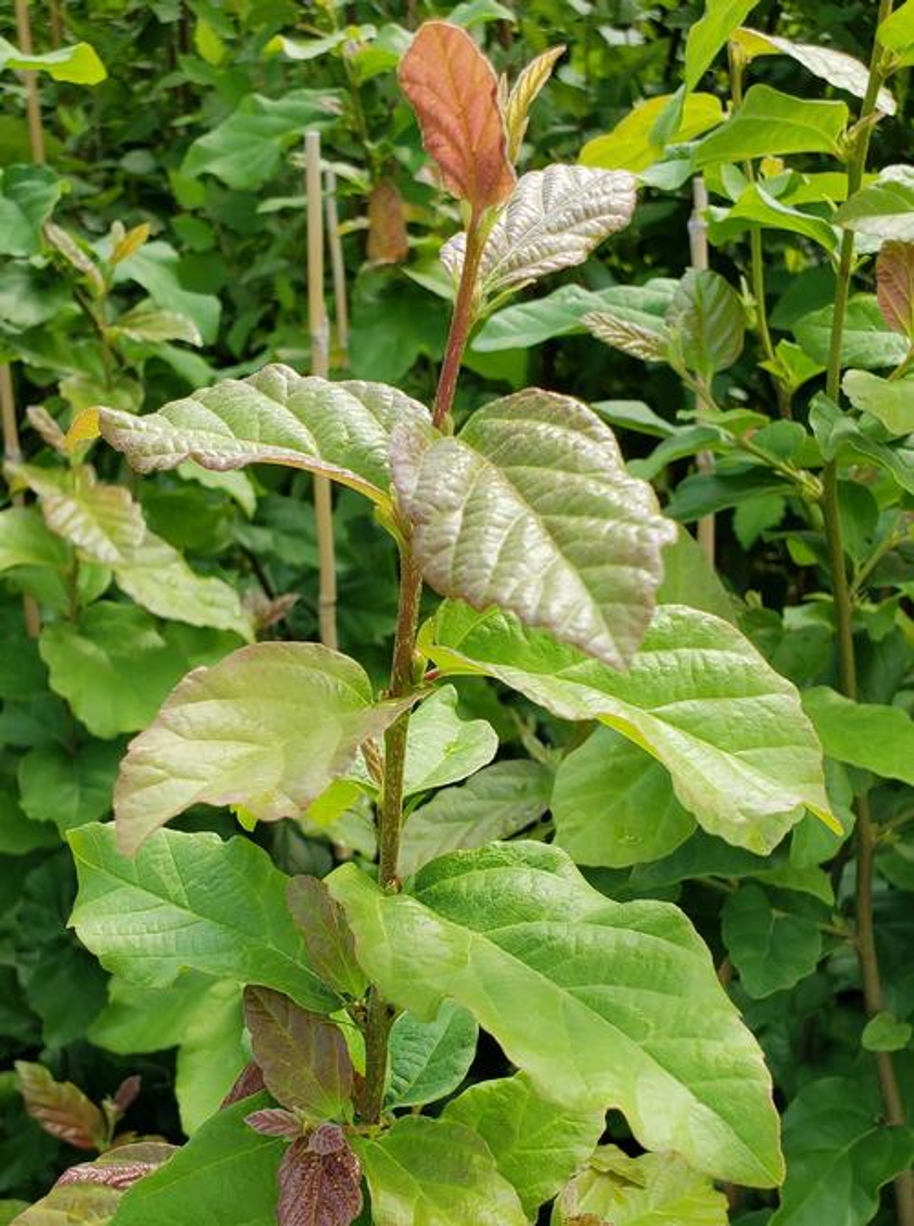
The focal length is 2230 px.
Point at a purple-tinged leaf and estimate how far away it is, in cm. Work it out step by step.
Location: (300, 1055)
Edge pixels: (249, 987), (344, 1117)
Size in the image = √((344 − 249)² + (1117 − 987)²) = 161 px
Actual size ≈ 4.2 cm
Distance from the camera = focal length × actual size / size in the image = 2230 × 4.2 / 161 = 58.2 cm
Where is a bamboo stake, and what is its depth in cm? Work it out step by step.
Location: (320, 369)
Edge pixels: (309, 132), (328, 644)
Size in the image = √((328 − 309)² + (644 − 132)²) = 512 px
Actual size ≈ 25.7 cm
Distance from the camera = focal length × actual size / size in the image = 2230 × 25.7 / 512 = 111.9 cm
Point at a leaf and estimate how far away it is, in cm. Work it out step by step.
Location: (576, 996)
Edge pixels: (346, 865), (774, 1124)
Size in the image = √((774 − 346)² + (1124 − 865)²) = 500 px
Actual size ≈ 12.1 cm
Distance from the camera = focal length × actual size / size in the image = 2230 × 12.1 / 500 = 54.0 cm
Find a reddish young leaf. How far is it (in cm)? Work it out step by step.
Location: (459, 114)
Edge pixels: (428, 22), (488, 205)
Size in the image = √((488 − 428)² + (205 − 22)²) = 193 px
Actual size ≈ 4.5 cm
Distance from the camera = focal length × actual size / size in the image = 2230 × 4.5 / 193 = 52.0 cm
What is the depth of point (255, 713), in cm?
53.1
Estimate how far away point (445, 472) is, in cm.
50.9
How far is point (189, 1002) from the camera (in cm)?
101.5
